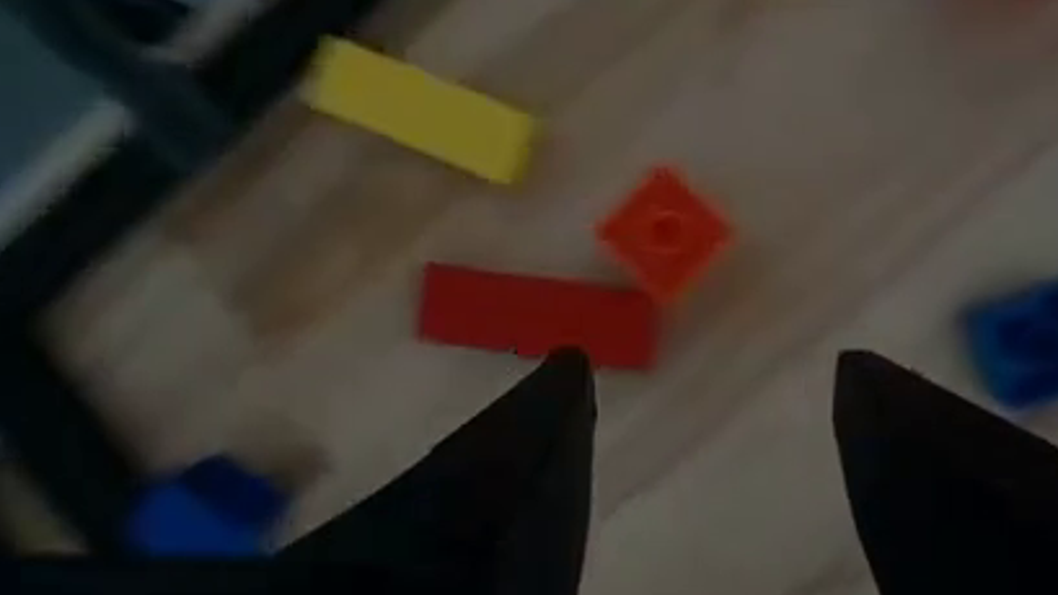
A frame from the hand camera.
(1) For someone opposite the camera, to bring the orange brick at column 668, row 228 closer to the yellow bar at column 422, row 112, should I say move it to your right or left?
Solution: right
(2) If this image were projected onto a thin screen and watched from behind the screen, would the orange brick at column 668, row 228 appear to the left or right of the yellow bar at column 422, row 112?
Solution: left
